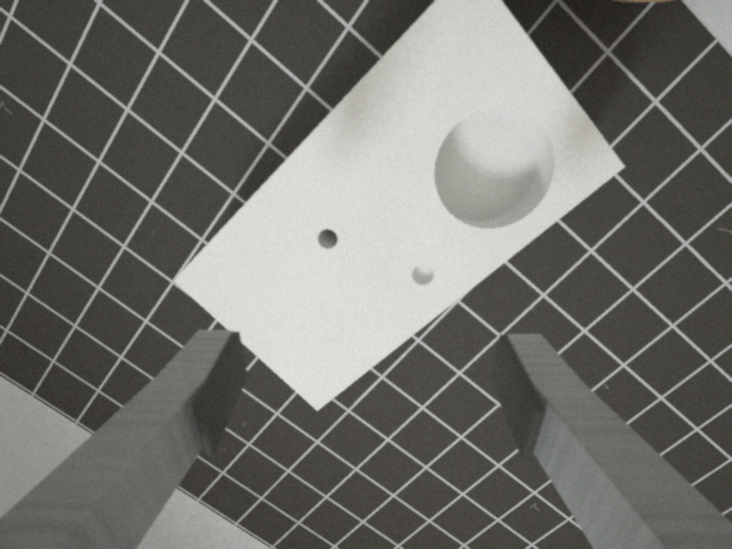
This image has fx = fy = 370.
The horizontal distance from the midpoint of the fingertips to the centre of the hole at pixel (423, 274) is 0.018 meters.
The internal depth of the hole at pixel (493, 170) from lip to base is 0.016 meters.
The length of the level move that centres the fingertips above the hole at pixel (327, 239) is 0.025 meters.
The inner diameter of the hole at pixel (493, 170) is 0.038 meters.
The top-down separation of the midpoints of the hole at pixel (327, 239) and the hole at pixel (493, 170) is 0.059 meters.
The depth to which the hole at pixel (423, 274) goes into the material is 0.003 meters.
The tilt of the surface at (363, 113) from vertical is 90 degrees.
